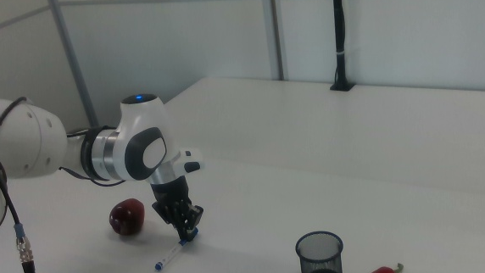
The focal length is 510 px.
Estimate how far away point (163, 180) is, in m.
1.06
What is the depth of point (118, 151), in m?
0.93
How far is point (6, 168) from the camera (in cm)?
68.8
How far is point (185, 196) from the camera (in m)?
1.11
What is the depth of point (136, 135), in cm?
94.5
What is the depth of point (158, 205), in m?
1.17
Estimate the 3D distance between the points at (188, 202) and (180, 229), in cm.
9.3
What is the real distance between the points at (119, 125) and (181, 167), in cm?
15.9
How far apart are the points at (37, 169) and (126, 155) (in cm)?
20.7
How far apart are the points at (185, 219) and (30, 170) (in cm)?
45.7
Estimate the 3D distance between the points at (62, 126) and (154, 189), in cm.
34.2
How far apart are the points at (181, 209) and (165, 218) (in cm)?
7.2
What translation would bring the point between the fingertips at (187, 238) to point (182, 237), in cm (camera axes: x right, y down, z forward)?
-1.1, -0.2, -0.4
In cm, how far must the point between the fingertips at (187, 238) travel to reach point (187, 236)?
2.4
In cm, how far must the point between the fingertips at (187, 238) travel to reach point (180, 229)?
3.2
